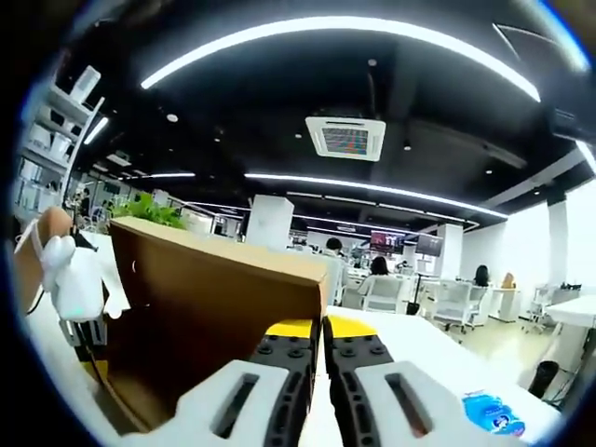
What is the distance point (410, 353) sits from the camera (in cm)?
42.3

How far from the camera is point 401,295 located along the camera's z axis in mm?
2367

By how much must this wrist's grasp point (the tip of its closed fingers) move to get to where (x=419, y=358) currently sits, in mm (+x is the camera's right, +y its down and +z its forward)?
(278, 300, 260)

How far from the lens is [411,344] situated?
1.597ft

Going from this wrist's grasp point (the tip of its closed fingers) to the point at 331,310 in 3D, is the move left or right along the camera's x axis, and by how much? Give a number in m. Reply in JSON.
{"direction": "right", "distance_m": 0.073}

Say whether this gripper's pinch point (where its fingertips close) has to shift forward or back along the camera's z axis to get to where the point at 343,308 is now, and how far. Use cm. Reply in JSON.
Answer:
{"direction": "forward", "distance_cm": 75.2}

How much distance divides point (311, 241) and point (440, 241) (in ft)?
9.372

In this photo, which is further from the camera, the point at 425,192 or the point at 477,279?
the point at 425,192

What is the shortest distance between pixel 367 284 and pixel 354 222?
245.9 centimetres

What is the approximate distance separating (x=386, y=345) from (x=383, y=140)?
8.913 feet

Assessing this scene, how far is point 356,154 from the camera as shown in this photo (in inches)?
109.19

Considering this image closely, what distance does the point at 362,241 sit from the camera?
4.542 m

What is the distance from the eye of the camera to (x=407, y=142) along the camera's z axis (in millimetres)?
2431

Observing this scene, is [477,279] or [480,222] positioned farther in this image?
[480,222]

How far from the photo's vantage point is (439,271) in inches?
172.32

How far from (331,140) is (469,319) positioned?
3.385 meters

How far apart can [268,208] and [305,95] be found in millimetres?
3242

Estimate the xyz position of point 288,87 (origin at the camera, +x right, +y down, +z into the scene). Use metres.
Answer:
(-0.291, -1.638, 1.851)

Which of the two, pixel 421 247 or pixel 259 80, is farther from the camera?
pixel 421 247

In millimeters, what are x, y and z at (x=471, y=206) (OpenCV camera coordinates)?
(3898, -520, 3652)

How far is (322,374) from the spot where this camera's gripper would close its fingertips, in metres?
0.305

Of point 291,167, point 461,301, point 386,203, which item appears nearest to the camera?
point 461,301

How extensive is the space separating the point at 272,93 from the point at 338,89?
798mm

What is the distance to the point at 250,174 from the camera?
405.0 centimetres

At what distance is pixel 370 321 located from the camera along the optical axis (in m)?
0.719

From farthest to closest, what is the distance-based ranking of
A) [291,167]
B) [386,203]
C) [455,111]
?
[386,203]
[291,167]
[455,111]

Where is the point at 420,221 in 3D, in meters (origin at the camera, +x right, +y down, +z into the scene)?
(2.994, -0.174, 4.912)
